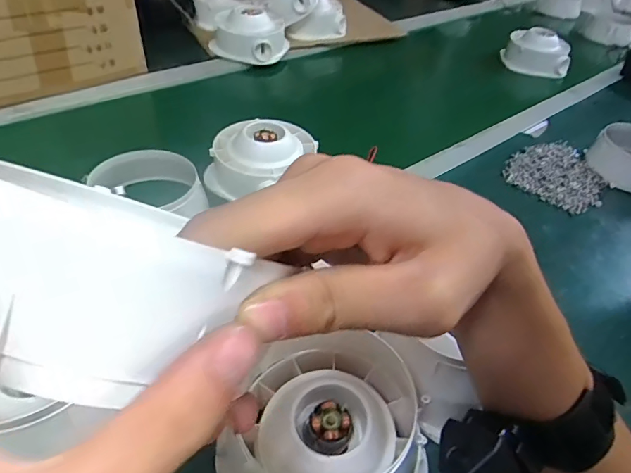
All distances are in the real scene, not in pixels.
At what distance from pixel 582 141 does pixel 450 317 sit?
73.3cm

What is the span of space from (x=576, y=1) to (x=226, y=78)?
40.66 inches

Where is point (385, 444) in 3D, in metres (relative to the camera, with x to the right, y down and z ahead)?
(0.049, 0.144, 0.313)

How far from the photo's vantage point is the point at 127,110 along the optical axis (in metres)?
0.81

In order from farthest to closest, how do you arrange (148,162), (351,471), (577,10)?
(577,10), (148,162), (351,471)

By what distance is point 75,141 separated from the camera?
793 millimetres

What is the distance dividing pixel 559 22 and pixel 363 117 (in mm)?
681

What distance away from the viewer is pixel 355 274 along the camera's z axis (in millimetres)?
141

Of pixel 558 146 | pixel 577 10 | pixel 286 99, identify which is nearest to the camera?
pixel 558 146

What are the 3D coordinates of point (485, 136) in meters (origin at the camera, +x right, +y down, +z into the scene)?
(0.265, -0.155, 0.694)

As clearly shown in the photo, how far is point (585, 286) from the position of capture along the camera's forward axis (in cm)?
49.8

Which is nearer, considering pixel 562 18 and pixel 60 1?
pixel 60 1

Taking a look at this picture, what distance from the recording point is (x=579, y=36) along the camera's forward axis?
1.16m

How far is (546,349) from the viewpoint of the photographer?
8.25 inches

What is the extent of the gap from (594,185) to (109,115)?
77.5cm

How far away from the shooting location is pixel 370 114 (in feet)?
3.80

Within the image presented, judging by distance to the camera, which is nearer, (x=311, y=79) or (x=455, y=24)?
(x=311, y=79)

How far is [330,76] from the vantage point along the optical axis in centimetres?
102.7

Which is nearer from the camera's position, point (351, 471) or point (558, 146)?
point (351, 471)

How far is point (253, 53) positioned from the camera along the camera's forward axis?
0.84 m

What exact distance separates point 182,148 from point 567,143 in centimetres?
67.8

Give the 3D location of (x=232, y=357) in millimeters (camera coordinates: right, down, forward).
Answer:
(-21, 31, 120)

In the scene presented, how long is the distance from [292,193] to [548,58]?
93.1cm
